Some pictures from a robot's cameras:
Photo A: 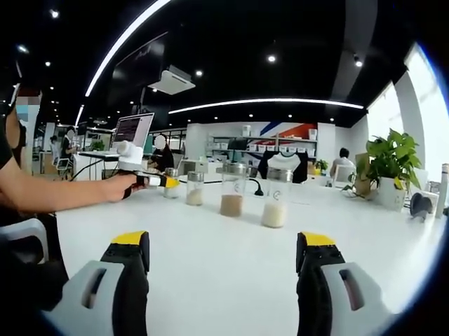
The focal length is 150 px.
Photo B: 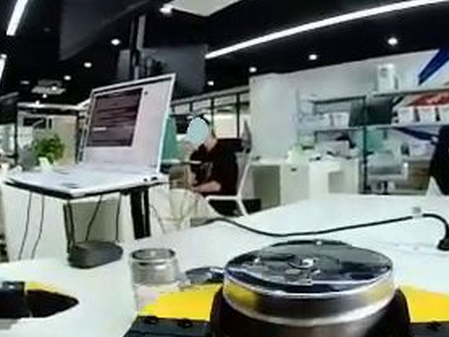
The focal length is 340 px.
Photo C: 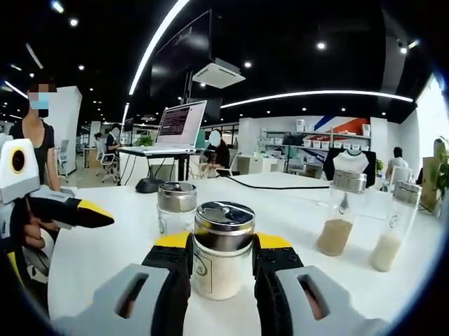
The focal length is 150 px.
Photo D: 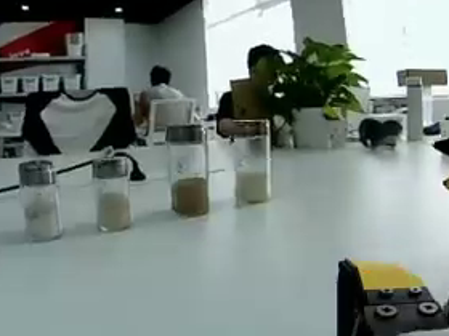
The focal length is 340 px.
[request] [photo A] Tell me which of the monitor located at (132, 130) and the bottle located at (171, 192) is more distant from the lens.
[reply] the monitor
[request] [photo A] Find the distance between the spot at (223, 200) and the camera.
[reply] 33.6 cm
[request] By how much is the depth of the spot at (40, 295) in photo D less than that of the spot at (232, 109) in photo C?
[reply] 510.0 cm
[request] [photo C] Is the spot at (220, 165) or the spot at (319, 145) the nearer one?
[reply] the spot at (220, 165)
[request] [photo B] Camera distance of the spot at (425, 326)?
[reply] 7.0 cm
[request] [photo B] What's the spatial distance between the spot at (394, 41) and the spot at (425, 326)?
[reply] 575.0 cm
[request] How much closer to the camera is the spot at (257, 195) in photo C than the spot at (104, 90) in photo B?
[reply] 49.9 cm
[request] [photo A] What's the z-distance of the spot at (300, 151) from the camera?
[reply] 447.6 cm
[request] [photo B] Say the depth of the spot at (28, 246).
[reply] 178.3 cm
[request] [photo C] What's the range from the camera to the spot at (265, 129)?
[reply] 522.4 cm
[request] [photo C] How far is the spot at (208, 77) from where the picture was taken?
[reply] 285.1 cm
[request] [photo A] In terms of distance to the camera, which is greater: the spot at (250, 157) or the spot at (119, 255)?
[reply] the spot at (250, 157)
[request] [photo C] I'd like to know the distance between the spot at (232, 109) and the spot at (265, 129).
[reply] 148.0 cm
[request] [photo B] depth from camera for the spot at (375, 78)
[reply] 497.2 cm
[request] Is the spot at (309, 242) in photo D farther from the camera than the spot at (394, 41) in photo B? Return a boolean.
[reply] false
